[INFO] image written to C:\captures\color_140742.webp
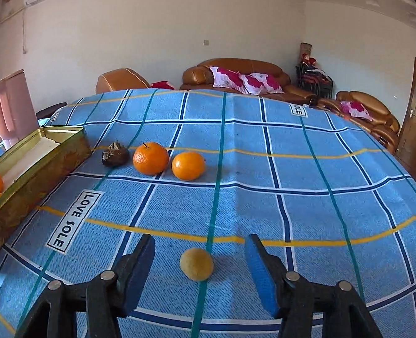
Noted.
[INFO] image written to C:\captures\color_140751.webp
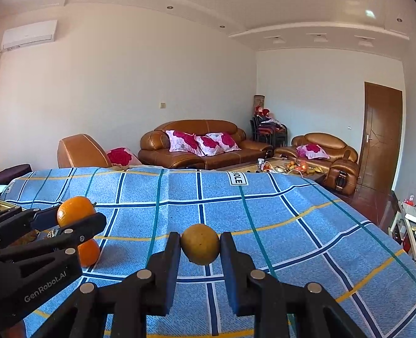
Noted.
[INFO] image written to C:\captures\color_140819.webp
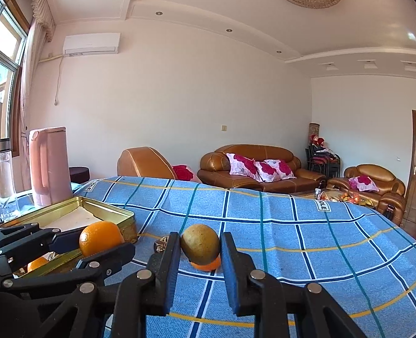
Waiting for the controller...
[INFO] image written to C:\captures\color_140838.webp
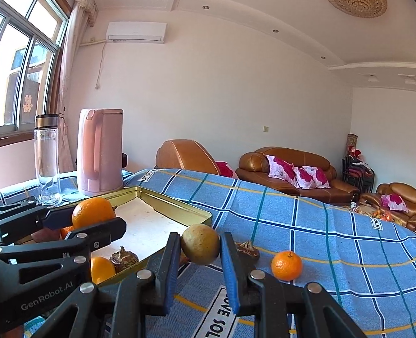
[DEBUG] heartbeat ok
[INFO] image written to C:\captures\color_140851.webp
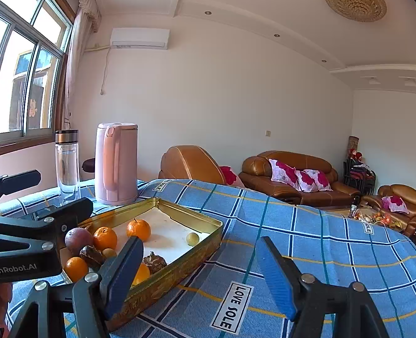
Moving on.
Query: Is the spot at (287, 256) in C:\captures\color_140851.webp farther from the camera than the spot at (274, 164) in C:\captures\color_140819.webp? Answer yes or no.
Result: No
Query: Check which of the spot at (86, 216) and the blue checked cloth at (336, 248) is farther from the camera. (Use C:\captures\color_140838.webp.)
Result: The blue checked cloth at (336, 248)
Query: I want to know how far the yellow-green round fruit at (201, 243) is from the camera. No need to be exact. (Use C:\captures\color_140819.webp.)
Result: 106 millimetres
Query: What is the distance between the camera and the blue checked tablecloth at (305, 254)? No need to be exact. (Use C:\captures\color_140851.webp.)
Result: 332 millimetres
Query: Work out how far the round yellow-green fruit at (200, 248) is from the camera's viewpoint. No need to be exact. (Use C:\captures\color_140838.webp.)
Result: 105 millimetres
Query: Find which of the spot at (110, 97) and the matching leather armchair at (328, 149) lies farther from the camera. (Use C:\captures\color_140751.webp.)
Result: The matching leather armchair at (328, 149)
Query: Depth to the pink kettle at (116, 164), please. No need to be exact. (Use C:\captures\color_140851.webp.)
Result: 444 millimetres
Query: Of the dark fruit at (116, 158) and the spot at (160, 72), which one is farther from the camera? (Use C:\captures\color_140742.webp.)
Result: The spot at (160, 72)
